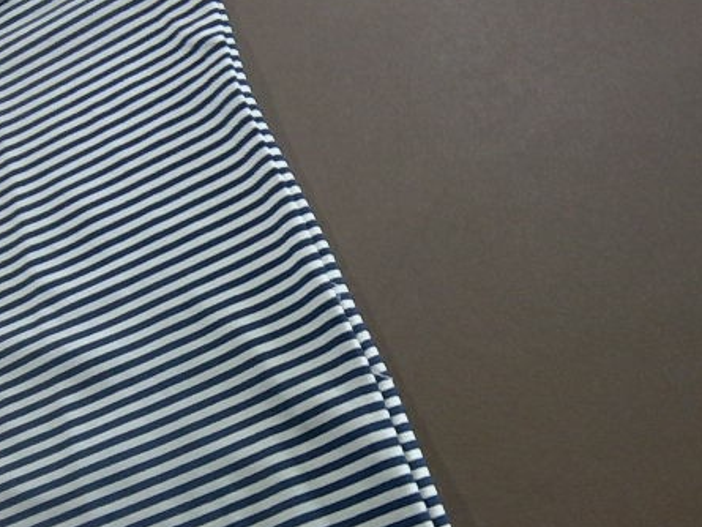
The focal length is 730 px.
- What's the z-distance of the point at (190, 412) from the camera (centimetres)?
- 26.0cm.
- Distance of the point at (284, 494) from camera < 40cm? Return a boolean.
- True
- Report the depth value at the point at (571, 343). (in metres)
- 0.232m.
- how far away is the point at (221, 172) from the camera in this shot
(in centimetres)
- 28.5cm.
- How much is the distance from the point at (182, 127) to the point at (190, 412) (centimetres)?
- 11.3cm.
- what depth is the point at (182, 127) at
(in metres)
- 0.296m.
